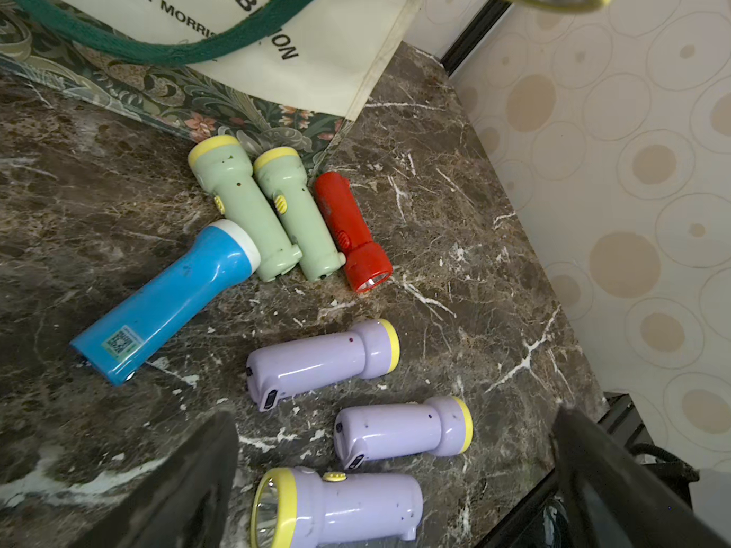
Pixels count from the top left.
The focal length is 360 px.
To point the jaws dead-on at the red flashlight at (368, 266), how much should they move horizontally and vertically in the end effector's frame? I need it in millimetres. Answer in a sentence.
The in-plane displacement from the gripper axis to the red flashlight at (368, 266) amounts to 24 mm to the left and 94 mm down.
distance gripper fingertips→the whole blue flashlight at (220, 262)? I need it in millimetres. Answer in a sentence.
Right now, the whole blue flashlight at (220, 262) is 206 mm from the gripper tips.
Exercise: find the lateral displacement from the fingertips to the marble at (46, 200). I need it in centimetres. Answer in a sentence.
Lining my fingers up with the marble at (46, 200) takes a sideways move of 24 cm to the left.
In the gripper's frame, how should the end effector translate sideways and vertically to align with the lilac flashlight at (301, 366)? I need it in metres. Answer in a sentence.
The alignment correction needed for the lilac flashlight at (301, 366) in the gripper's frame is 0.07 m to the left and 0.11 m down.
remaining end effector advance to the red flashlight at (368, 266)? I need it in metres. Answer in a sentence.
Along the gripper's pointing direction, the red flashlight at (368, 266) lies ahead of the fingertips by 0.23 m.
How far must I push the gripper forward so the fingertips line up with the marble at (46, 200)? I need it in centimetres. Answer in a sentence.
Moving straight along its axis, the tool tip reaches the level of the marble at (46, 200) after 17 cm.
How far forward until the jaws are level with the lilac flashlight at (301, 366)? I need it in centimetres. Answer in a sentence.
The approach-axis offset between the TCP and the lilac flashlight at (301, 366) is 13 cm.
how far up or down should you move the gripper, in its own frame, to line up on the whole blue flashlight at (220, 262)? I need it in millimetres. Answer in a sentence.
For the arm to point straight at the whole blue flashlight at (220, 262), its up/down shift in the gripper's frame is 47 mm down.
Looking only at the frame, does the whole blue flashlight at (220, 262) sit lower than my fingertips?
No.
